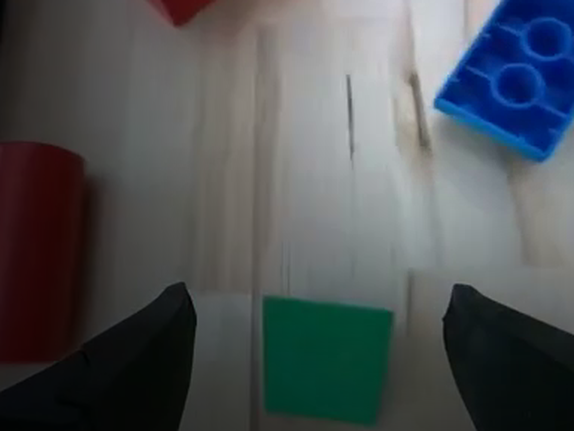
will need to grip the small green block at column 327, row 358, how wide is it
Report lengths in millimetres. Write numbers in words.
Thirty-one millimetres.
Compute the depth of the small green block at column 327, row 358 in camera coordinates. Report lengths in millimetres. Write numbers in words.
One hundred seventeen millimetres.
